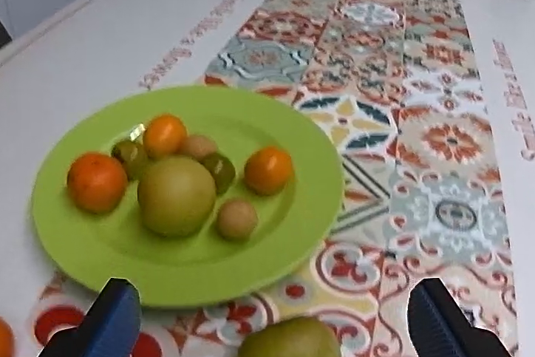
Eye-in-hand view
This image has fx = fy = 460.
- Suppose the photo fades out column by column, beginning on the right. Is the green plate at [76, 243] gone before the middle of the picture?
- No
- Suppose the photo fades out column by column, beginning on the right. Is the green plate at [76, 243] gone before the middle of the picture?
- No
